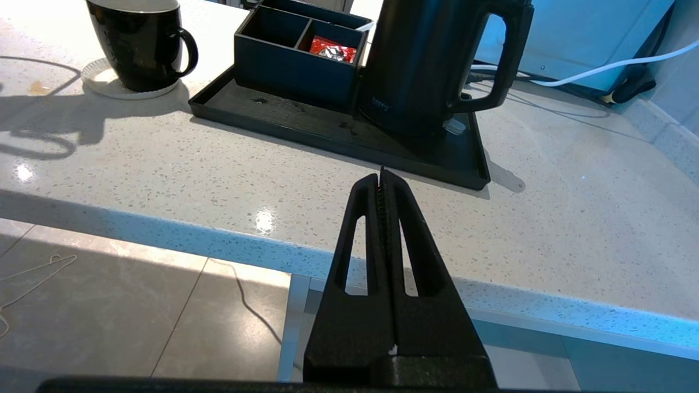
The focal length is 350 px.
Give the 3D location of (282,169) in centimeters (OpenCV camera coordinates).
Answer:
(-7.0, -3.0, 36.1)

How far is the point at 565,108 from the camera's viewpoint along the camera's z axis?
0.675m

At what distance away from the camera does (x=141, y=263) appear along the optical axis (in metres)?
1.195

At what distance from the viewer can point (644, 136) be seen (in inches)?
25.14

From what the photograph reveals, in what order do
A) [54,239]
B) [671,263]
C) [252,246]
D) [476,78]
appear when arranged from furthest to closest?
[54,239] → [476,78] → [671,263] → [252,246]

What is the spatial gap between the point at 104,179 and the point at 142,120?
9.5cm

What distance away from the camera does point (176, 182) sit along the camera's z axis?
0.321 m

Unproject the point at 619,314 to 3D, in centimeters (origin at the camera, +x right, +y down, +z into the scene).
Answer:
(24.5, 10.5, 31.8)

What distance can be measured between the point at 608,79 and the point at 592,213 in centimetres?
46.2

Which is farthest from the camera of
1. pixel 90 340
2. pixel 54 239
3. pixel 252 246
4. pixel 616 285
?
pixel 54 239

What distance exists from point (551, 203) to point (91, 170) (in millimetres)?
483

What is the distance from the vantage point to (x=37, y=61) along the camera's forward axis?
0.415m

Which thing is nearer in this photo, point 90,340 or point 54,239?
point 90,340

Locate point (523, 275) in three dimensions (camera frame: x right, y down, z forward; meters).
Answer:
(0.159, 0.070, 0.321)

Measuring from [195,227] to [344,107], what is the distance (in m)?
0.267

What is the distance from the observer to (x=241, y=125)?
39.5 centimetres

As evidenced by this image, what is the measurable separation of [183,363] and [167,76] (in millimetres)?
911

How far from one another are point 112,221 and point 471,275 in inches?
12.04

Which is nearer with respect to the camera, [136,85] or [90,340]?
[136,85]

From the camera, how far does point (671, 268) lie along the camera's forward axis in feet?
1.225

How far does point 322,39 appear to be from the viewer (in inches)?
19.83

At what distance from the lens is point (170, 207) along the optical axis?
0.298 meters

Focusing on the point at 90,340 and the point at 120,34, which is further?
the point at 90,340
